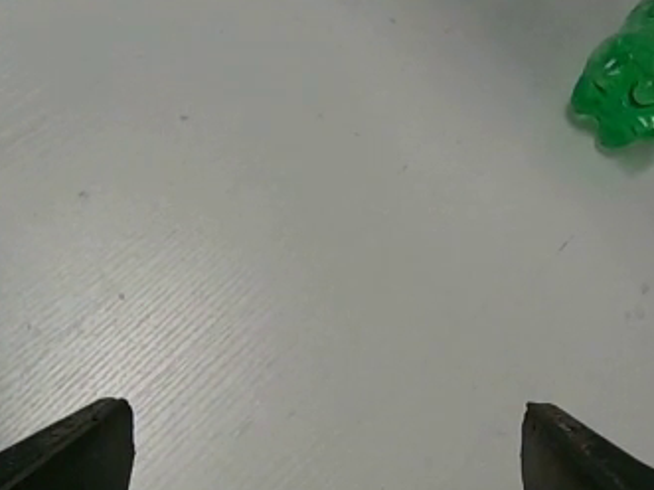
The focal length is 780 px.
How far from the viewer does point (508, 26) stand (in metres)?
0.47

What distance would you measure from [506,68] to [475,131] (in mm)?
49

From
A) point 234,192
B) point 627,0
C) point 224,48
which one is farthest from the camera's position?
point 627,0

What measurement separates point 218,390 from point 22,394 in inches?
3.35

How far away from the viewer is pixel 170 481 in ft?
1.10

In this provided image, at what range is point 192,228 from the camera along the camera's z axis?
0.38 m

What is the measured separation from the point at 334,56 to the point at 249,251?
4.92 inches

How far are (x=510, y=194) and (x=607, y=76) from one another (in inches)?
3.13

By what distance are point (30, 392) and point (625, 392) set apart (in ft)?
0.97

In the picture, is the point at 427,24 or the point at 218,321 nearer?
the point at 218,321

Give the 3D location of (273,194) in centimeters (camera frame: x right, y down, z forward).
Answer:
(-2.7, -2.5, 39.8)

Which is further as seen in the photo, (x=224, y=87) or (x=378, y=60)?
(x=378, y=60)

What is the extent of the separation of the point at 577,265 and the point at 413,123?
0.12 m

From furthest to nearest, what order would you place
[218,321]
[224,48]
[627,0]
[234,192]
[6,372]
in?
1. [627,0]
2. [224,48]
3. [234,192]
4. [218,321]
5. [6,372]

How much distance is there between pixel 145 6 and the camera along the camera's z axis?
422 millimetres

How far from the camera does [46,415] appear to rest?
13.24 inches

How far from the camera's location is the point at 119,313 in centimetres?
36.0

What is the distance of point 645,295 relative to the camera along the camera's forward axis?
1.390 ft

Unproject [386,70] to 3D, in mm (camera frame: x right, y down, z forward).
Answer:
(33, -95, 440)

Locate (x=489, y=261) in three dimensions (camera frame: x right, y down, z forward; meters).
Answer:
(0.086, 0.009, 0.410)

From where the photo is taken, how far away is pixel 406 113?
17.04 inches

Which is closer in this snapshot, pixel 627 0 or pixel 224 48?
pixel 224 48

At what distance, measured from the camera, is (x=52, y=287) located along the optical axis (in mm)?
358
